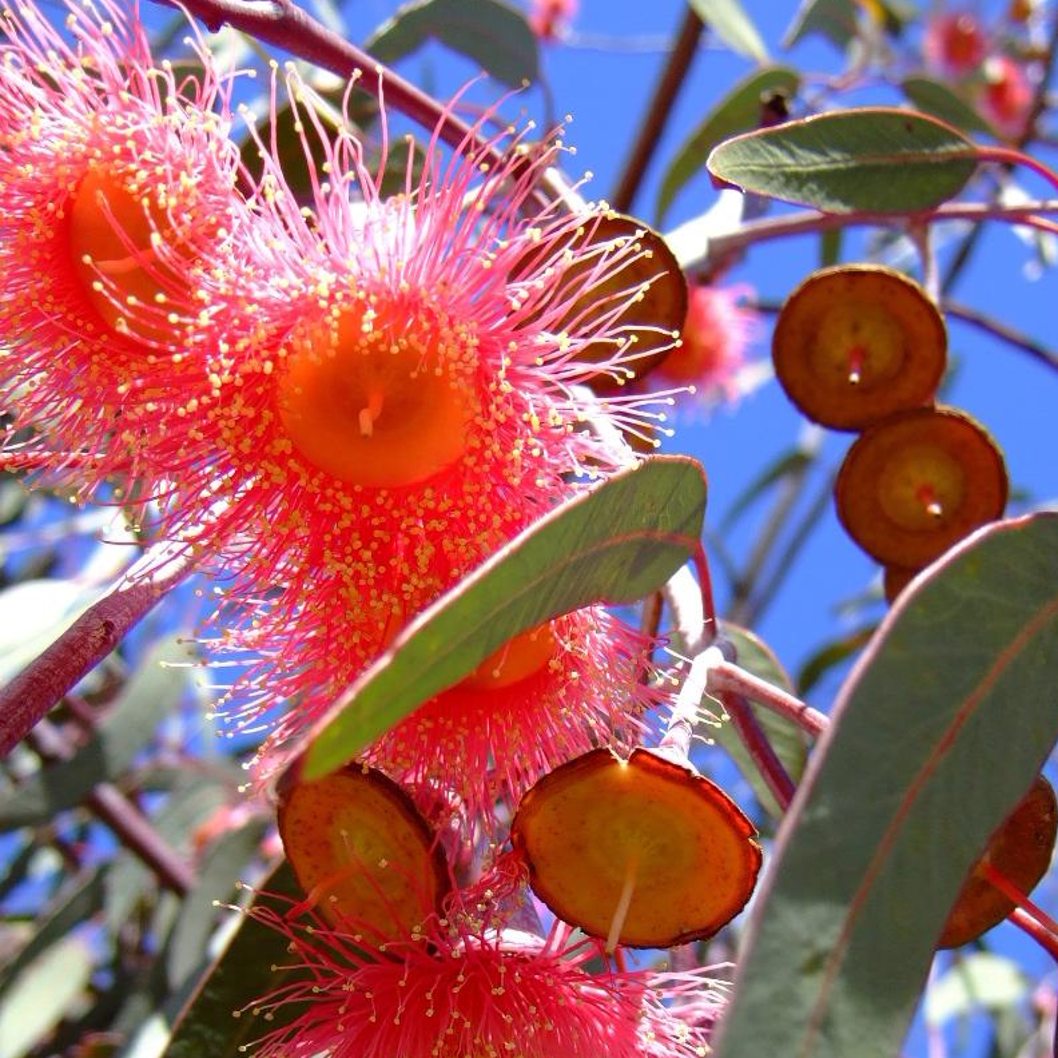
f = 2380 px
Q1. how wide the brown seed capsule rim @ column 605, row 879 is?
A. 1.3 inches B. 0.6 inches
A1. B.

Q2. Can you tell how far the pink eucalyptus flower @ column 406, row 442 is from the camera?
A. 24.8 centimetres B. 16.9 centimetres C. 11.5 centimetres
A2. B.

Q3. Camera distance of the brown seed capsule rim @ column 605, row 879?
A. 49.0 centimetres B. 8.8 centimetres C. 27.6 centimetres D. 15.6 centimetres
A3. D.

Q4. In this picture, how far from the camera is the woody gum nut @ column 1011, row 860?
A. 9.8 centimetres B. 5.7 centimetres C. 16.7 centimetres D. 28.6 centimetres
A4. C.

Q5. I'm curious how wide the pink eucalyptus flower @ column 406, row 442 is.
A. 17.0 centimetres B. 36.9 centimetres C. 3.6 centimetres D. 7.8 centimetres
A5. C.

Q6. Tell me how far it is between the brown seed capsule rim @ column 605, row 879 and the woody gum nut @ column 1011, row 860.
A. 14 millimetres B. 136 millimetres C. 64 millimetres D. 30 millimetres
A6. D.

